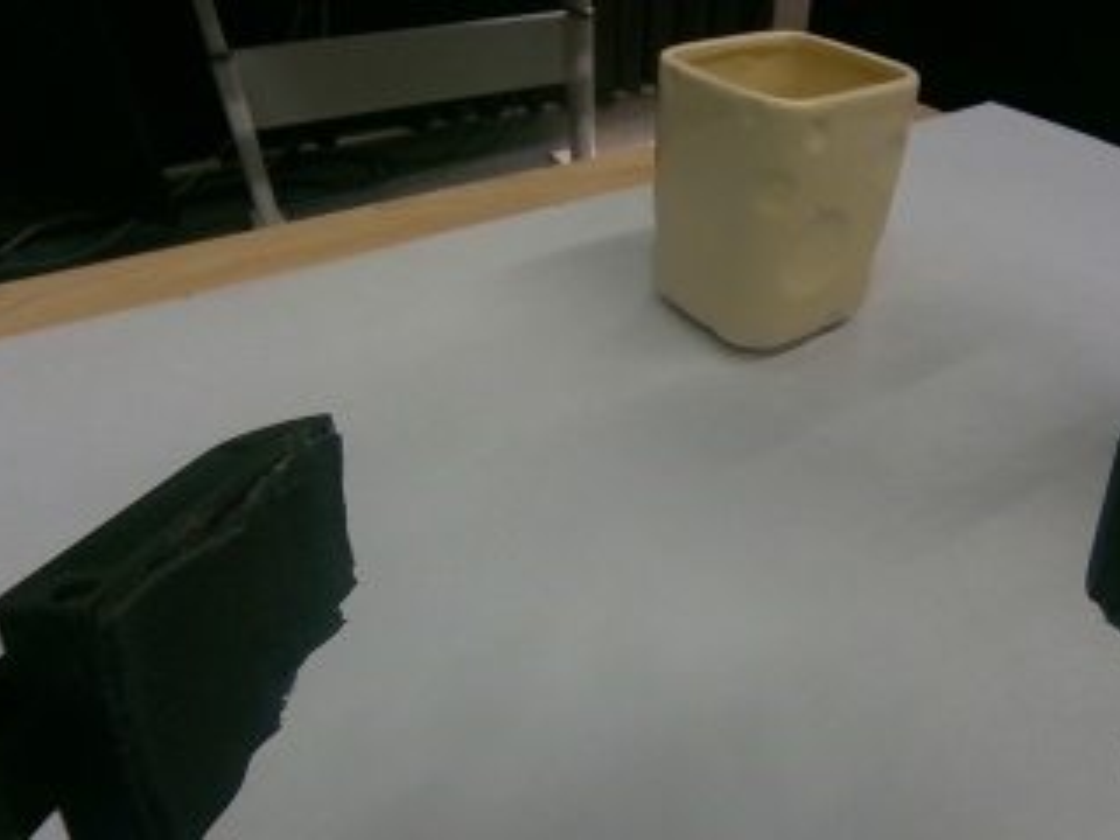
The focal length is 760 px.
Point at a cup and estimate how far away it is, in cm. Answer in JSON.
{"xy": [785, 106], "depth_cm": 26.2}
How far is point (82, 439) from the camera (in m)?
0.282
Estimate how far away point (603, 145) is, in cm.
204.4
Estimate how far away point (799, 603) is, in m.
0.238
